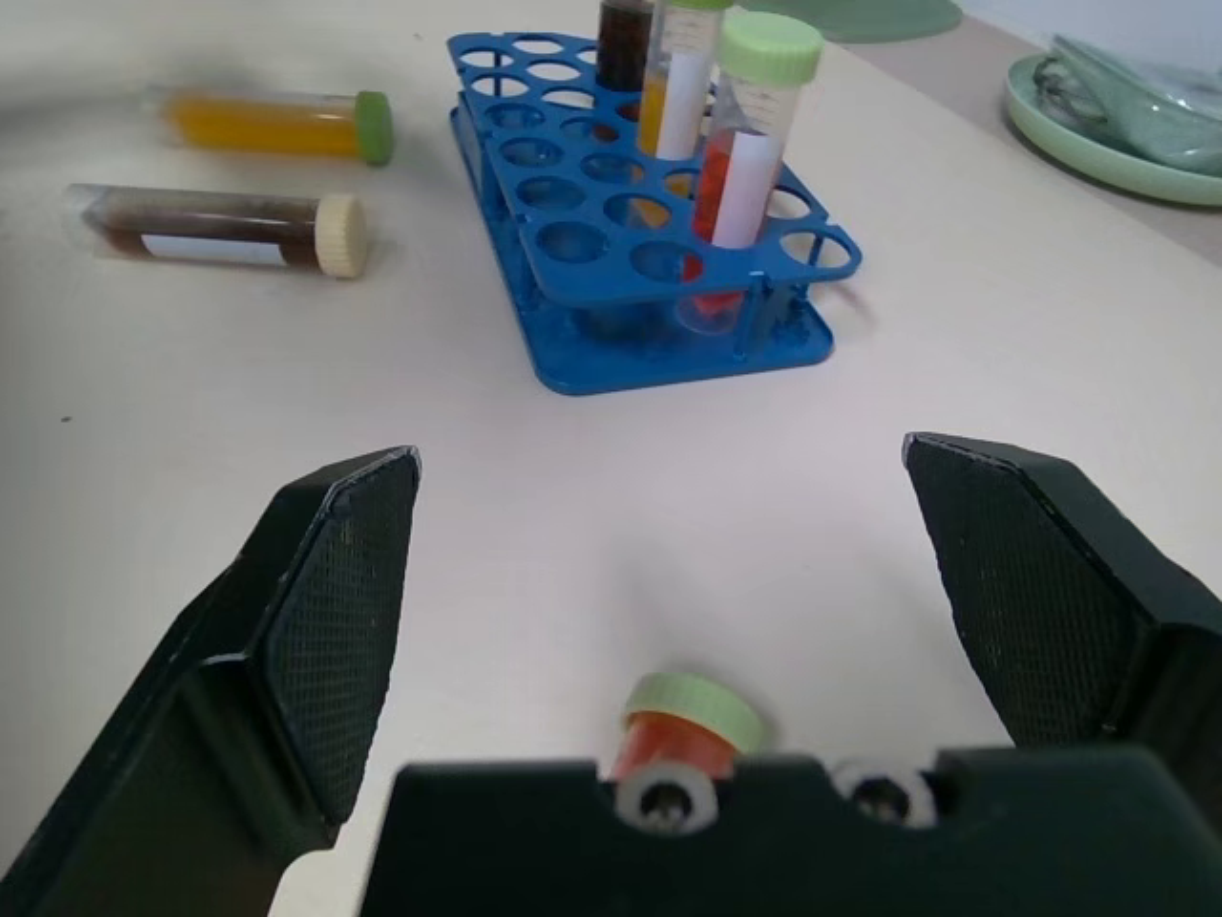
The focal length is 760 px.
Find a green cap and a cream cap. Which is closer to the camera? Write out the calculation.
Green cap: pixel (375, 128), depth ~ 36.6 cm
Cream cap: pixel (342, 237), depth ~ 29.5 cm
Depths: 29.5 < 36.6
Answer: cream cap
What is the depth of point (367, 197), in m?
0.360
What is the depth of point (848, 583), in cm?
24.1
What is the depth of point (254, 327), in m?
0.291
